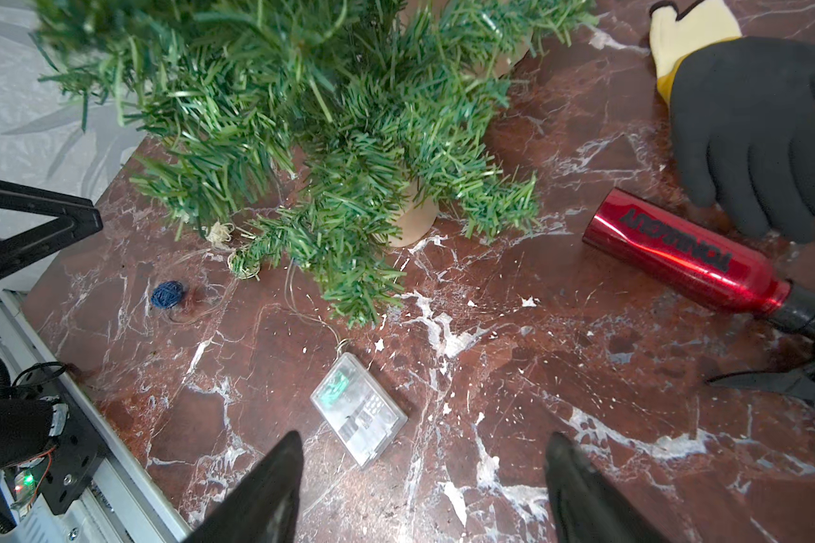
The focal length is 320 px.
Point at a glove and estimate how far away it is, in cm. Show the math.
Location: (742, 89)
Endpoints: (707, 206), (792, 40)
Size in pixels = √((792 - 707)² + (206 - 40)²) = 186 px
Real size ≈ 15.6 cm
Distance = focal length × real size / size in pixels = 320 × 15.6 / 186 = 26.8 cm
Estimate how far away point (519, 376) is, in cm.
26.4
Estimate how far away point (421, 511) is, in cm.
25.1
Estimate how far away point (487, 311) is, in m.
0.290
